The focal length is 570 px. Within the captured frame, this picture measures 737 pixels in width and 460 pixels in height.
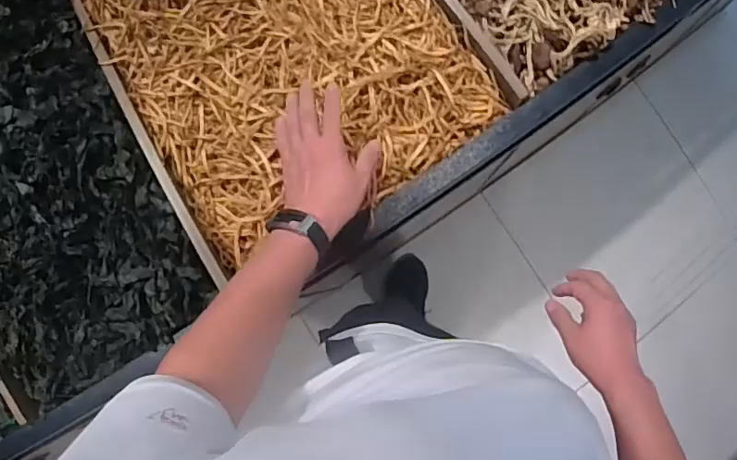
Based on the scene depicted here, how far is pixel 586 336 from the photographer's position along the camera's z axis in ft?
1.89

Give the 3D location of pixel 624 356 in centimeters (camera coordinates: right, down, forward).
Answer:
(26.8, 13.6, 54.4)

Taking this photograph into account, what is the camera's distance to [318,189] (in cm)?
60.1

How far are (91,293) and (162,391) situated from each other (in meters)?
0.39

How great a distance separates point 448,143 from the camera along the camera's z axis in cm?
70.9

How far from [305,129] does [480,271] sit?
1.07m

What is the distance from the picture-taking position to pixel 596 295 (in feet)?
1.95

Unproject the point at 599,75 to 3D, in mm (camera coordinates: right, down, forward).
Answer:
(309, -197, 688)

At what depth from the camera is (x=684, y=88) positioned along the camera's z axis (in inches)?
58.19

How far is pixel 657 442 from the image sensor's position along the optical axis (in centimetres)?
47.5

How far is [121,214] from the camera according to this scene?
0.69m

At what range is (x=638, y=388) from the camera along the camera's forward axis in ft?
1.71

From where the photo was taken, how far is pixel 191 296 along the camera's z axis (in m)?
0.70

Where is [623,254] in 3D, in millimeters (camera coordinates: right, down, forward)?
(785, 88, 1631)
